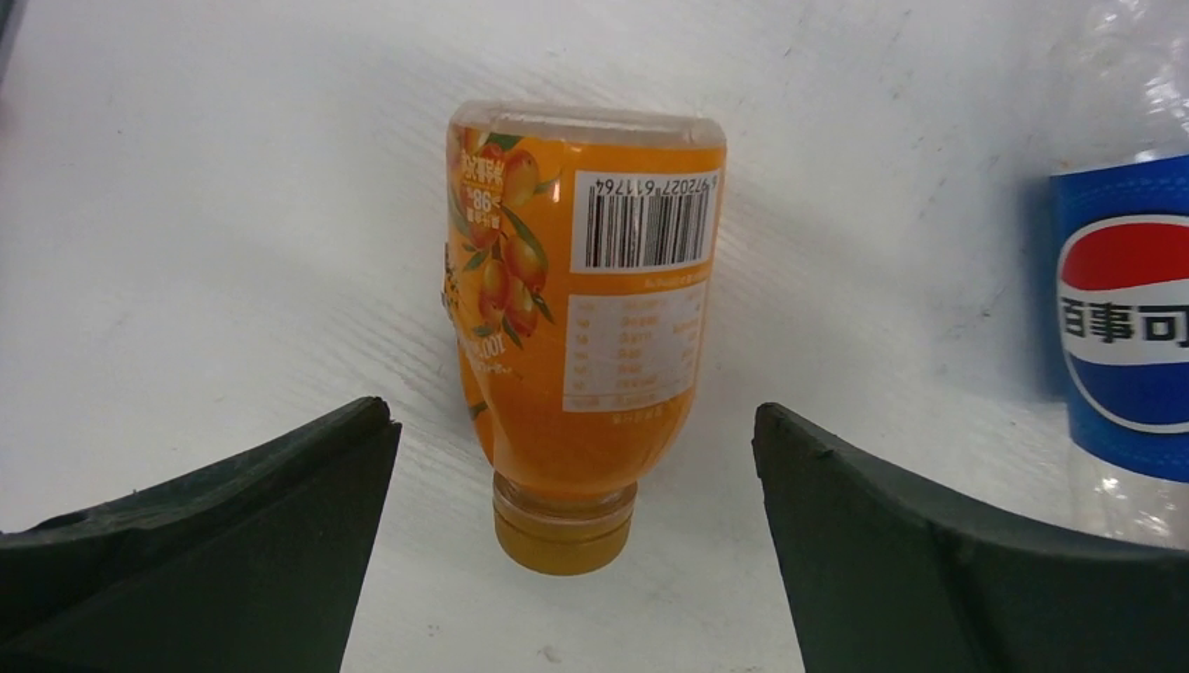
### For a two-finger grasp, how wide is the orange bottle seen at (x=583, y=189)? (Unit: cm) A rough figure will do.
6 centimeters

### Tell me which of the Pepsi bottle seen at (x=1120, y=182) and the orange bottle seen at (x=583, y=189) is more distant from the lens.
the Pepsi bottle

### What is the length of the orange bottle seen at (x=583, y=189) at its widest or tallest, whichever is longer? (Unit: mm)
128 millimeters

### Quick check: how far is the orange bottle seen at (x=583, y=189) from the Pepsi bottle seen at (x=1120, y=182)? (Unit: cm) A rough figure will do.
13 centimeters

